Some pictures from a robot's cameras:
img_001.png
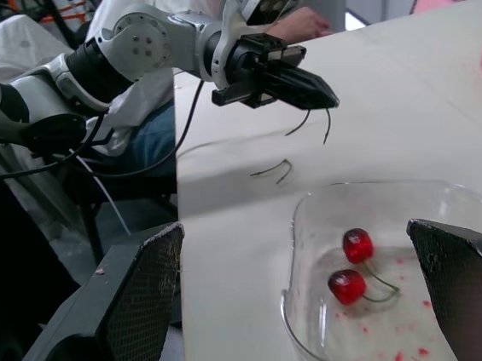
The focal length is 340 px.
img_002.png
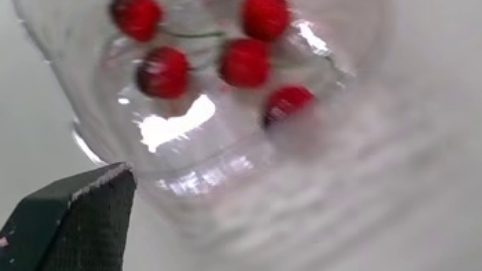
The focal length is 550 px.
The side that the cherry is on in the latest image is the left.
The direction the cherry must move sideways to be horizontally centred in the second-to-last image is left.
